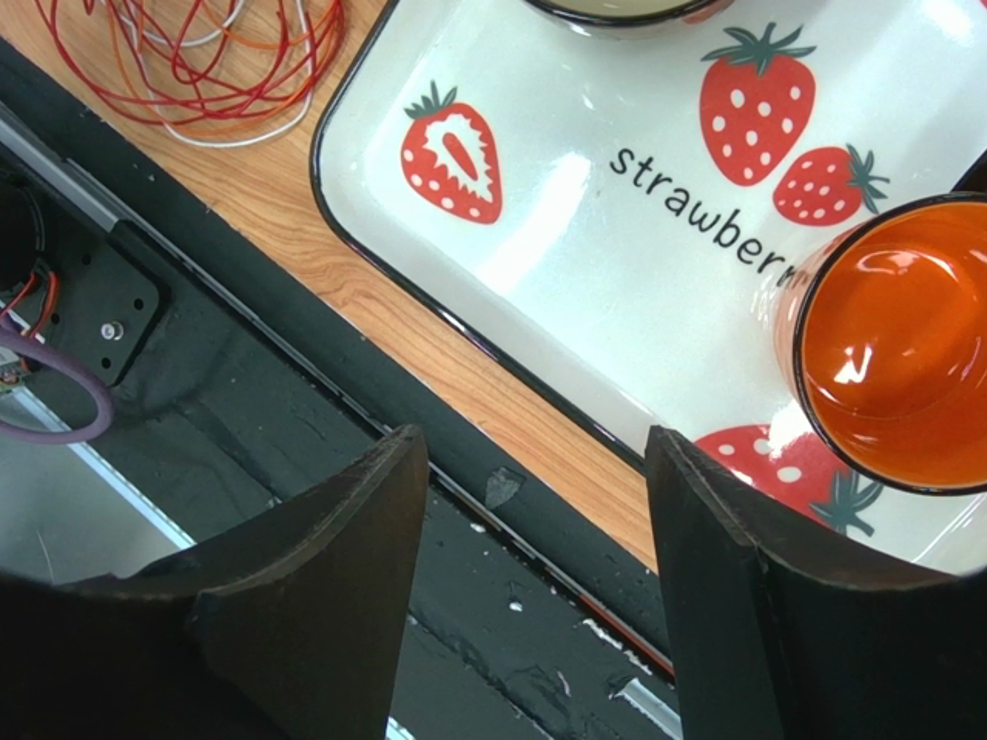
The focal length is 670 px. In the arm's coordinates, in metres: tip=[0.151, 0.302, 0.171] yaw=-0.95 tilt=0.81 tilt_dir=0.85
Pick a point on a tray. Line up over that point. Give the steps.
Tray: pixel (600, 292)
Spot straight below the gripper: (618, 369)
Gap right in the picture ≈ -0.008 m
Gap up in the picture ≈ 0.035 m
Picture right, in the arm's axes = (cos(yaw), sin(yaw)) = (cos(-0.95), sin(-0.95)) = (0.582, -0.813)
Picture up, in the arm's axes = (-sin(yaw), cos(yaw)) = (0.813, 0.582)
Move = gap right * picture right + gap up * picture up = -0.008 * (0.582, -0.813) + 0.035 * (0.813, 0.582) = (0.024, 0.027) m
New position = tip + move = (0.151, 0.302) + (0.024, 0.027) = (0.175, 0.329) m
Distance to move = sqrt(0.024^2 + 0.027^2) = 0.036 m
Lined up already (within 0.02 m)? 0.036 >= 0.02, so no
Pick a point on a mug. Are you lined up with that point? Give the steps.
Mug: pixel (947, 324)
Spot straight below the gripper: (618, 369)
Gap right in the picture ≈ 0.133 m
Gap up in the picture ≈ 0.022 m
Picture right, in the arm's axes = (cos(yaw), sin(yaw)) = (cos(-0.95), sin(-0.95)) = (0.582, -0.813)
Picture up, in the arm's axes = (-sin(yaw), cos(yaw)) = (0.813, 0.582)
Move = gap right * picture right + gap up * picture up = 0.133 * (0.582, -0.813) + 0.022 * (0.813, 0.582) = (0.095, -0.095) m
New position = tip + move = (0.151, 0.302) + (0.095, -0.095) = (0.246, 0.207) m
Distance to move = sqrt(0.095^2 + (-0.095)^2) = 0.134 m
Lined up (within 0.02 m)? 0.134 >= 0.02, so no
